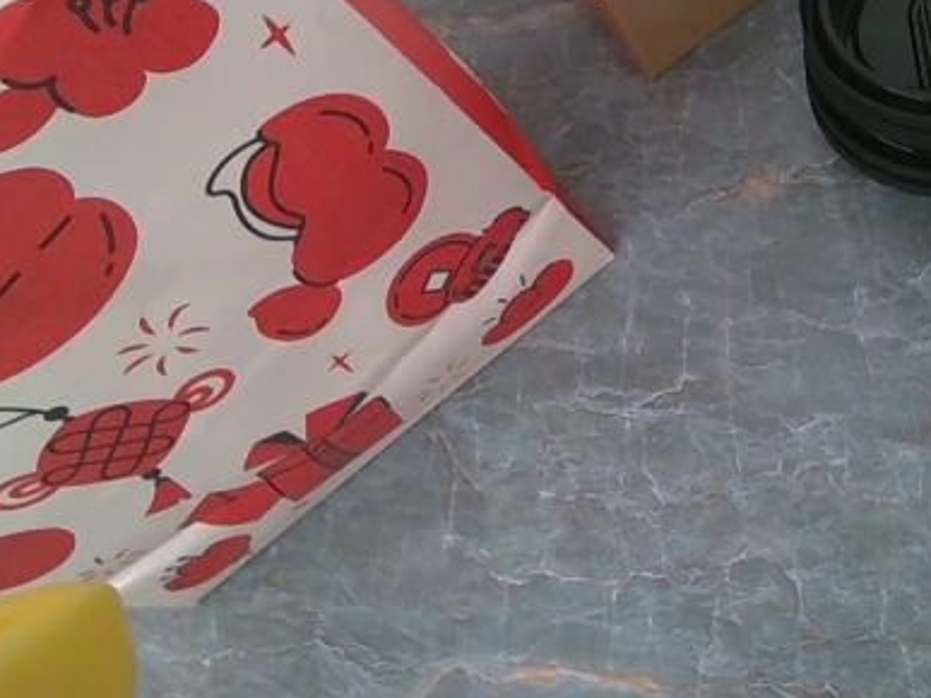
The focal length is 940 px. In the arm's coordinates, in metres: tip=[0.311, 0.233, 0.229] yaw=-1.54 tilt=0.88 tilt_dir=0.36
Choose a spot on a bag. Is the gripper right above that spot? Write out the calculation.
Bag: at (157, 217)
Where the gripper would land: (833, 626)
Offset right in the picture ≈ -0.113 m
Offset up in the picture ≈ 0.083 m
Picture right, in the arm's axes = (cos(yaw), sin(yaw)) = (cos(-1.54), sin(-1.54)) = (0.031, -1.000)
Picture up, in the arm's axes = (-sin(yaw), cos(yaw)) = (1.000, 0.031)
Move = offset right * picture right + offset up * picture up = -0.113 * (0.031, -1.000) + 0.083 * (1.000, 0.031) = (0.079, 0.116) m
Target = tip + move = (0.311, 0.233) + (0.079, 0.116) = (0.390, 0.349) m
Length of the move = sqrt(0.079^2 + 0.116^2) = 0.140 m
Lined up (within 0.02 m)? 0.140 >= 0.02, so no
